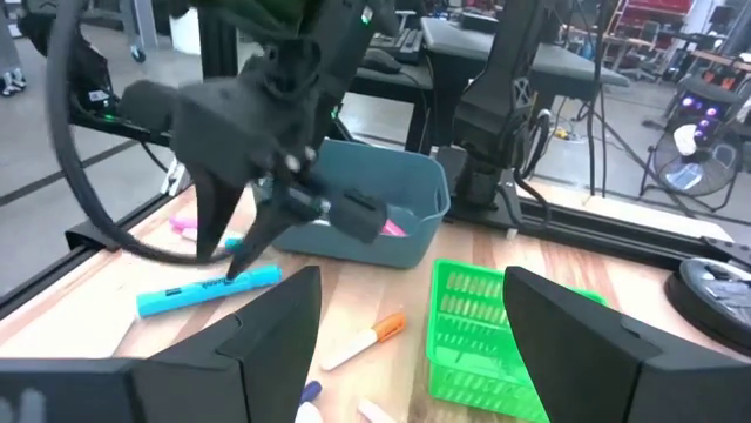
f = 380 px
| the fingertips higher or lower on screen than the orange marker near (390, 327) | higher |
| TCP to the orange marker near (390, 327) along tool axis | 177 millimetres |
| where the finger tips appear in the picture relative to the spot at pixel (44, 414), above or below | above |
